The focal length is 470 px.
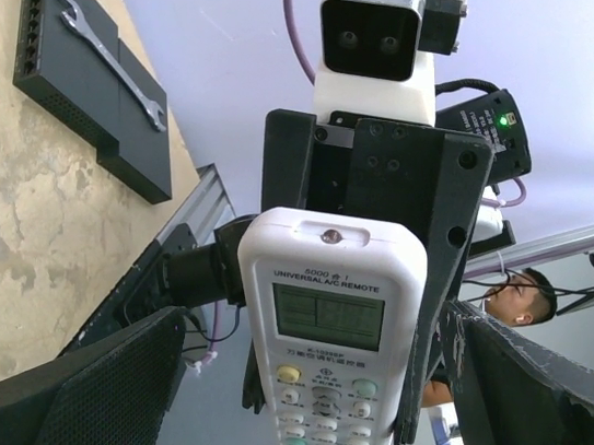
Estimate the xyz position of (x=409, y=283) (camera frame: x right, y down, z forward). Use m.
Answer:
(0.027, 0.015, 0.110)

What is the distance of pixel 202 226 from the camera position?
679 millimetres

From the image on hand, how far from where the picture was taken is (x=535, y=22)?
0.636 m

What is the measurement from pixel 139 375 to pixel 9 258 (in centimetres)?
27.8

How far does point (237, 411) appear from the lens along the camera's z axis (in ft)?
1.983

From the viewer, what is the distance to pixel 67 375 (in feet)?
0.298

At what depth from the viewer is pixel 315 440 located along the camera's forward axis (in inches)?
6.71

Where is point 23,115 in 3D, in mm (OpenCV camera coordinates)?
(-217, -85, 397)

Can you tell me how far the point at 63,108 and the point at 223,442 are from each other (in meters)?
0.390

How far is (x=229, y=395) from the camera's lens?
59.5 cm

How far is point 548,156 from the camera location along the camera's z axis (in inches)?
28.24

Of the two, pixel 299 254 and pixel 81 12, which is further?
pixel 81 12

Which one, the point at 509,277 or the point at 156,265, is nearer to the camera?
the point at 156,265

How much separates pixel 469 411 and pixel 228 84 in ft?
2.207

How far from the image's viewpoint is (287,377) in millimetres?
147

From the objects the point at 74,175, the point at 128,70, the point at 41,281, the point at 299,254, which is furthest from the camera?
the point at 128,70

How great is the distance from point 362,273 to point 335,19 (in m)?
0.127

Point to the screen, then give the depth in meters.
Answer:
[327, 317], 0.124 meters
